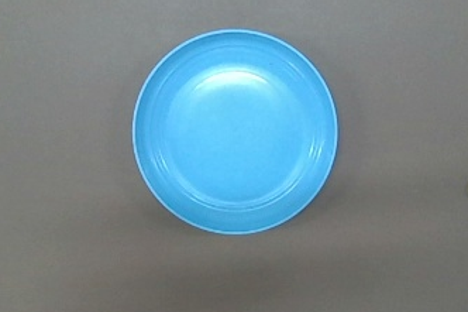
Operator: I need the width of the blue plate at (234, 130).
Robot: roughly 20.0 cm
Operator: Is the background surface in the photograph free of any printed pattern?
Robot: Yes, it is plain.
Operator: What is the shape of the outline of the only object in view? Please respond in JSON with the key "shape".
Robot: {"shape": "round"}
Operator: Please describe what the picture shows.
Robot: The picture shows a single bright blue plate on a plain greyish surface.
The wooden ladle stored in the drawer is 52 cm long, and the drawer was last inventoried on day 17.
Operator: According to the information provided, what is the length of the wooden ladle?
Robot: The wooden ladle is 52 cm long.
